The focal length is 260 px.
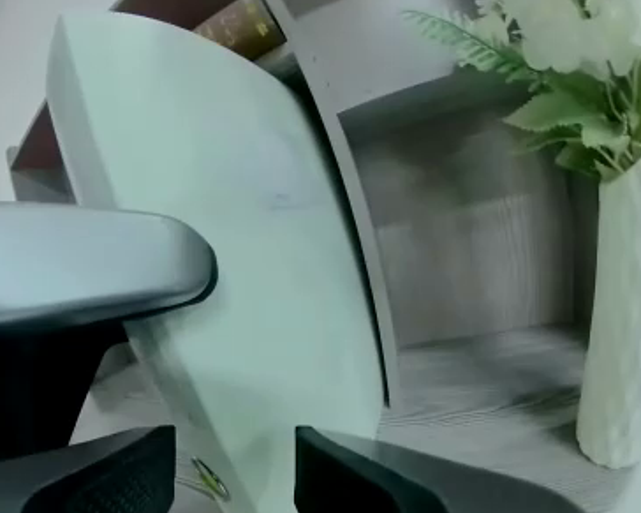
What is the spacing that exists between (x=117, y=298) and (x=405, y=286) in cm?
33.9

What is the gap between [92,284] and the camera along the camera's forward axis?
0.146 ft

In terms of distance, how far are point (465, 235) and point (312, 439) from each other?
0.314 m

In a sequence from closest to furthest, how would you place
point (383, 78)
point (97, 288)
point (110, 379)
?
point (97, 288)
point (383, 78)
point (110, 379)

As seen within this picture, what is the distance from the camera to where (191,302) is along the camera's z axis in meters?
0.068

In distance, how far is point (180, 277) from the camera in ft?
0.207

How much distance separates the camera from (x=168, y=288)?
60 mm

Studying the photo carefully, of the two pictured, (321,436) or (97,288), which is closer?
(97,288)

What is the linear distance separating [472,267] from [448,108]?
6.97 inches

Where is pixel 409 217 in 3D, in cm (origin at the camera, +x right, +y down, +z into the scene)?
(10.7, -4.7, 33.5)

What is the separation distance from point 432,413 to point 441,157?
26.8 cm

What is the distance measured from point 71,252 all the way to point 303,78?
0.259 metres

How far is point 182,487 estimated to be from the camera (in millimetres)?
162

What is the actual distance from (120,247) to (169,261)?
0.013 metres

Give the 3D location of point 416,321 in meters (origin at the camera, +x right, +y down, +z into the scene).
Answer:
(0.128, 0.081, 0.352)

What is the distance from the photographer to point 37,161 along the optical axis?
0.364m

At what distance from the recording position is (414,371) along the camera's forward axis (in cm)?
29.7

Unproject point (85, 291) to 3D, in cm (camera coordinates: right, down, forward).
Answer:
(-5.1, 0.6, 4.3)

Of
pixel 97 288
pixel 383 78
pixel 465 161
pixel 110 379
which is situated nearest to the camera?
pixel 97 288

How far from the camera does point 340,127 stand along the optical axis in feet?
0.677

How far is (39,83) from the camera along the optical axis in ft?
1.393

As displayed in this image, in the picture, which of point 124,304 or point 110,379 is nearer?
point 124,304
